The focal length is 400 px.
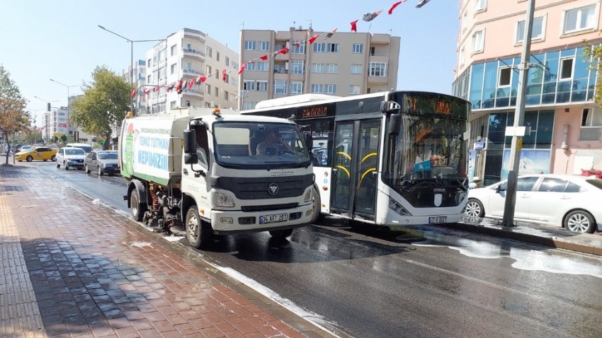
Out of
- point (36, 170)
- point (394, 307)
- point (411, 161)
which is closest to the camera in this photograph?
point (394, 307)

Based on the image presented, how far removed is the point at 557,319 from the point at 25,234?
8.78m

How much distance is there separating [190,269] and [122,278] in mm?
944

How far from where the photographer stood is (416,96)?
8477 mm

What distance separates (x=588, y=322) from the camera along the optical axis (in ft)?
15.5

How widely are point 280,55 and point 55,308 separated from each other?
54.0 meters

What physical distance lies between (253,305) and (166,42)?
218 ft

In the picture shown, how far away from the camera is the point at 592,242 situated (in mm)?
8688

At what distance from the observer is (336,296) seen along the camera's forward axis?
5.30m

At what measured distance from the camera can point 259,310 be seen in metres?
4.36

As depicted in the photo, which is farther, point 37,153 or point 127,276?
point 37,153

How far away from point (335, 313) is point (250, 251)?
313cm

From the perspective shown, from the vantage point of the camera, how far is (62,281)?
199 inches

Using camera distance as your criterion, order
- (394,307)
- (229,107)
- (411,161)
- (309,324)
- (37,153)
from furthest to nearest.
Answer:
(229,107) > (37,153) > (411,161) > (394,307) > (309,324)

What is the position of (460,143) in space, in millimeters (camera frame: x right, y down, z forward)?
(3635, -588, 9070)

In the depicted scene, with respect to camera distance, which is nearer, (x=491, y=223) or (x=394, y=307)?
(x=394, y=307)

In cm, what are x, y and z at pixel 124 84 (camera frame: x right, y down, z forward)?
(-2223, -1065, 5012)

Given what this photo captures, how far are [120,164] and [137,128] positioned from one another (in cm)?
207

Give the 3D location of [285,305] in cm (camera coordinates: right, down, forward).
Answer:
(-19, 167, 485)

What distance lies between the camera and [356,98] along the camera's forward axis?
30.7 feet

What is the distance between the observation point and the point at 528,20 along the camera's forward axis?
1052cm

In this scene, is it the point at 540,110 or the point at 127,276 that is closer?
the point at 127,276

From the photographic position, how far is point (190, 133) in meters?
7.03
